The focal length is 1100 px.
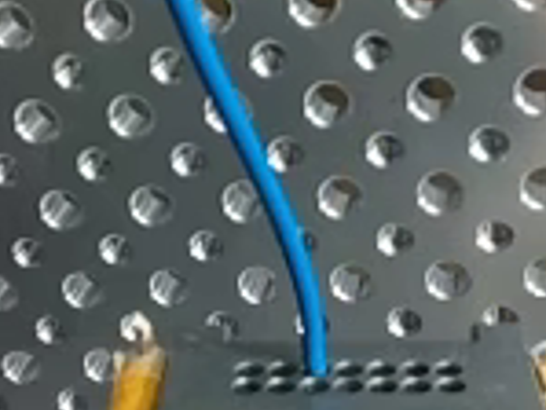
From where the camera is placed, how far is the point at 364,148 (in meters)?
0.21

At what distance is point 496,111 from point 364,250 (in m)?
0.04

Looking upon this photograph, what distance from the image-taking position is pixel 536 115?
0.674ft

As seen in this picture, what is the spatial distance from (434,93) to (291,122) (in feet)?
0.09

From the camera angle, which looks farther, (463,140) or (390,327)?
(390,327)

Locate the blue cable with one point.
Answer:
(214,82)

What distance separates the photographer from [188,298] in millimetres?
240

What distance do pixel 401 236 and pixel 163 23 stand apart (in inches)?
2.52

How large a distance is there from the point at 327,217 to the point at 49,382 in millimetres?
82

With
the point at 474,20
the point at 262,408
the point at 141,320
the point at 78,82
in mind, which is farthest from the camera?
the point at 141,320

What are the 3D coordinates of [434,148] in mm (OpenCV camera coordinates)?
(31, -11, 213)

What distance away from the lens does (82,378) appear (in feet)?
0.84

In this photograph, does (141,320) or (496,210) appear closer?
(496,210)

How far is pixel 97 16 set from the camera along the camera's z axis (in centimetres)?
21.5

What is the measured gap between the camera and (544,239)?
21.7 centimetres

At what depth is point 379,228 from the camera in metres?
0.22

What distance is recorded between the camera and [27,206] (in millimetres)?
237

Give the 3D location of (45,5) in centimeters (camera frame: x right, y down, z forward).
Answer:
(-4.3, -3.8, 21.5)
